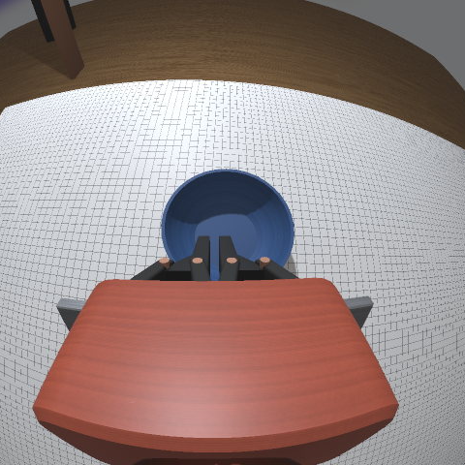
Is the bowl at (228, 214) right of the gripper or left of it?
right
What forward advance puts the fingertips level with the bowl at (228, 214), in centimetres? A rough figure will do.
about 10 cm
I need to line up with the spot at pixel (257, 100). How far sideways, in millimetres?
right by 62 mm
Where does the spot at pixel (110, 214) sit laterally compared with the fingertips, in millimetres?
left by 106 mm
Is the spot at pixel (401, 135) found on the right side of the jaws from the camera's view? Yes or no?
yes
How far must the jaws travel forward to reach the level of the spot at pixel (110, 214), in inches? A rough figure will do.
about 4 in
